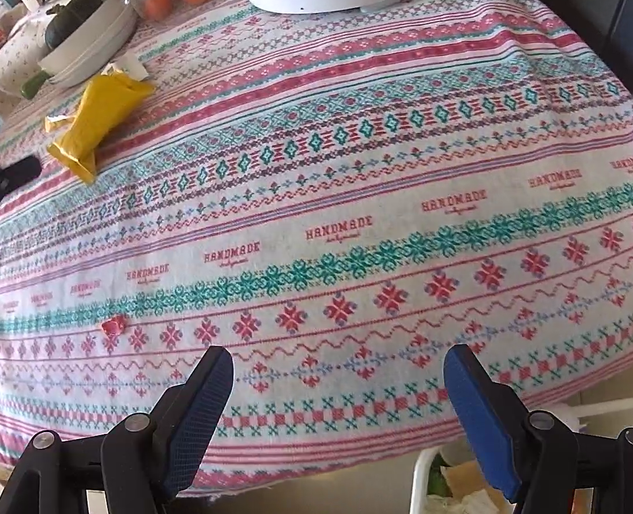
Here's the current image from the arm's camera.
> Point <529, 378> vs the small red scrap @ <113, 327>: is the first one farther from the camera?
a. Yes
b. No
b. No
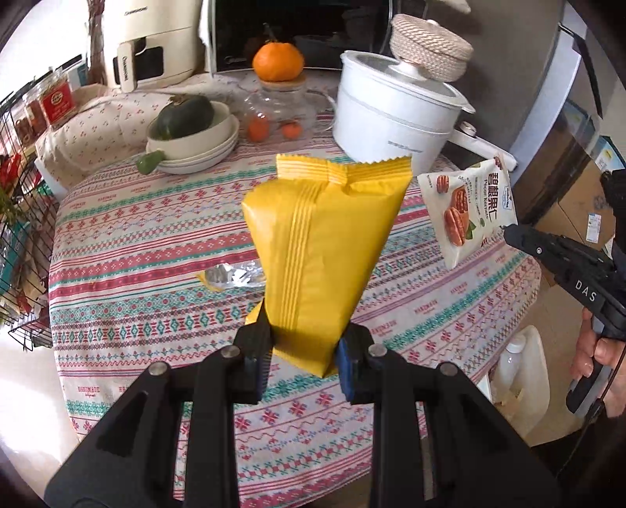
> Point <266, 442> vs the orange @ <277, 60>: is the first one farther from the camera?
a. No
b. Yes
a. No
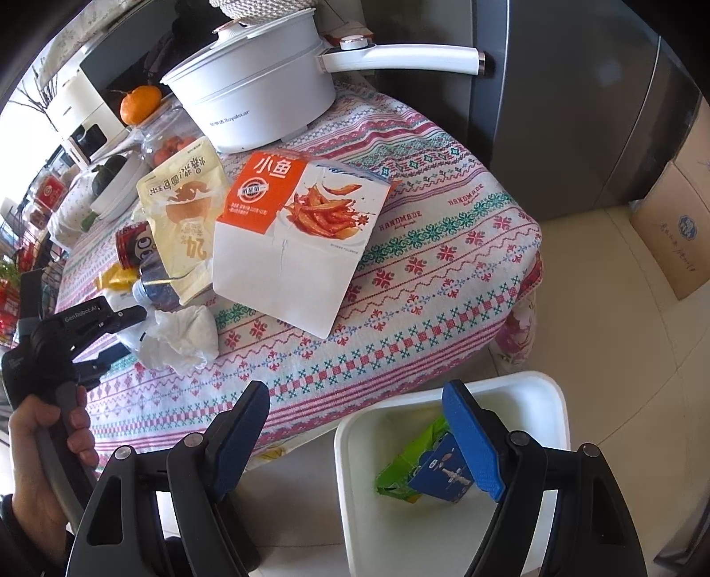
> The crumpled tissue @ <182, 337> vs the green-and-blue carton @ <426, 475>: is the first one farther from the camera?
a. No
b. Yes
a. No
